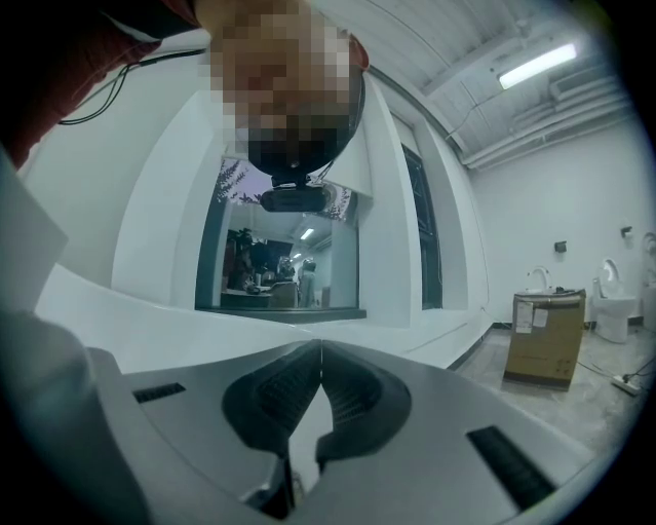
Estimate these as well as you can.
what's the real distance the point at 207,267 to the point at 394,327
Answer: Roughly 0.941 metres
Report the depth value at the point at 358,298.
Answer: Roughly 0.891 metres
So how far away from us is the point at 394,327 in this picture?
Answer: Roughly 0.634 metres
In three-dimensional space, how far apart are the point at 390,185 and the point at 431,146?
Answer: Roughly 1.236 metres
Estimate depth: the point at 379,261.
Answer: Roughly 0.769 metres
